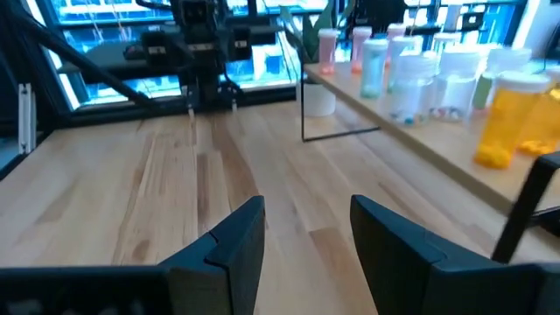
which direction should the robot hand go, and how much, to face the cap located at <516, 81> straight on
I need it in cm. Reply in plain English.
12.8 cm to the right and 4.0 cm up, then it's aligned.
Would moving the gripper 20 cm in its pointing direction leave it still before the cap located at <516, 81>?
no
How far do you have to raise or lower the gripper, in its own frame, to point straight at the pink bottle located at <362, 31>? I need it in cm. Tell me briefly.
It's 8.4 cm up in the gripper's frame.
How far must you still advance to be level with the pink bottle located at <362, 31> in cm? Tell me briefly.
35.6 cm in the pointing direction.
